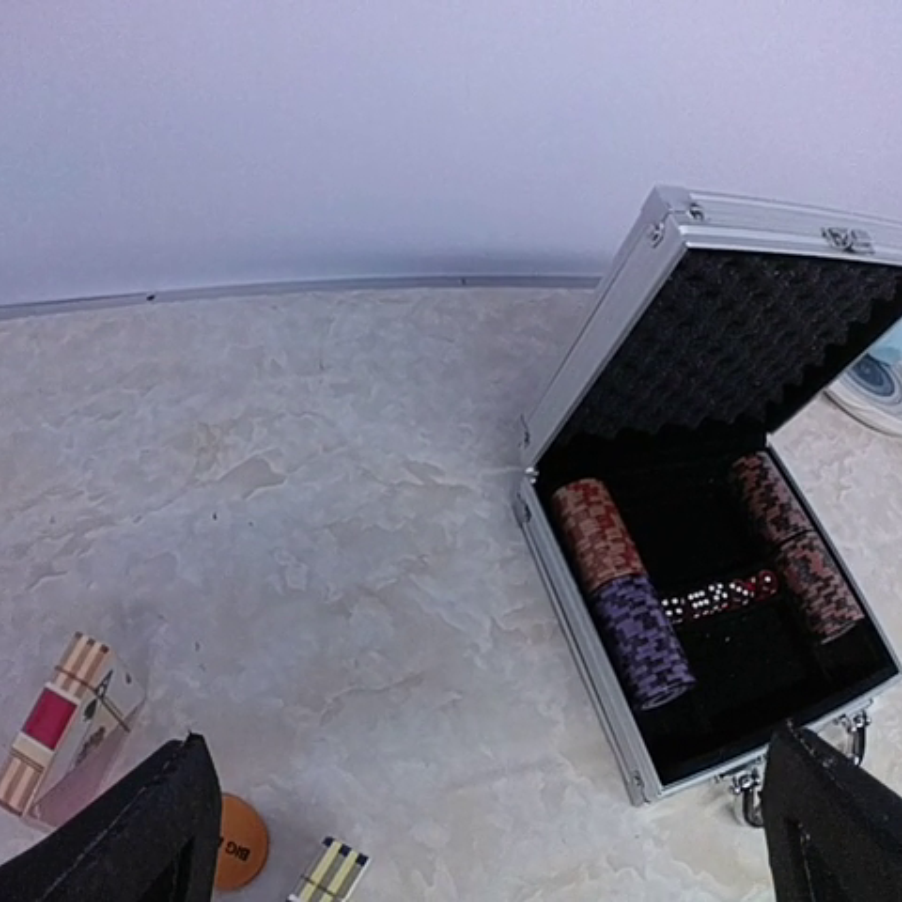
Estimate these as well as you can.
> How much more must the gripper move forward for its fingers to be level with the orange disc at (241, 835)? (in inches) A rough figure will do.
4 inches forward.
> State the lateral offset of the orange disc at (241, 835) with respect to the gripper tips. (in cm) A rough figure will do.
Around 11 centimetres left.
